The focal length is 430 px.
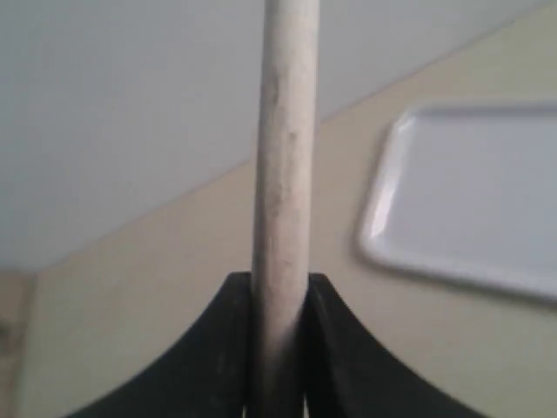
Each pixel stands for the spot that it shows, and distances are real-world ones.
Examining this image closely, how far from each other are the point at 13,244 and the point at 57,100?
0.252 m

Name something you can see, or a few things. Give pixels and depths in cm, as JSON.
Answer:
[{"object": "tray", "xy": [470, 200], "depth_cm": 35.6}]

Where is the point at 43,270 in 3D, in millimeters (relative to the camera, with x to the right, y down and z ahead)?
(-322, 111, 596)

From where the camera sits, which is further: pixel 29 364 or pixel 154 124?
pixel 29 364

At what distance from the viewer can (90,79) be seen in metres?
0.410

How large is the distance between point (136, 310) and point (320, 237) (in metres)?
0.221

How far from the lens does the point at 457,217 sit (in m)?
0.353

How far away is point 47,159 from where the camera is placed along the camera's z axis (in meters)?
0.470

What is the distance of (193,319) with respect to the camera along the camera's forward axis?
423mm

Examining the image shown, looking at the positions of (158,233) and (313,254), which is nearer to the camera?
(313,254)

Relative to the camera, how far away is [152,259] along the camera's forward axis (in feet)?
1.640

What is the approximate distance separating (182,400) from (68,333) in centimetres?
51.4

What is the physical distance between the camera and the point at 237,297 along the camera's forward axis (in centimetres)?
9.9

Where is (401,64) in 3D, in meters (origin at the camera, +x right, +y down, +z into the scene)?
(0.140, -0.141, 0.486)

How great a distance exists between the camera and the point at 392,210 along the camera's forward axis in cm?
38.3

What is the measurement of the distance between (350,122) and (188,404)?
1.457 feet

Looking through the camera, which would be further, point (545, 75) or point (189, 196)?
point (189, 196)

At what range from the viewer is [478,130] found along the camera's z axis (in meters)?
0.393
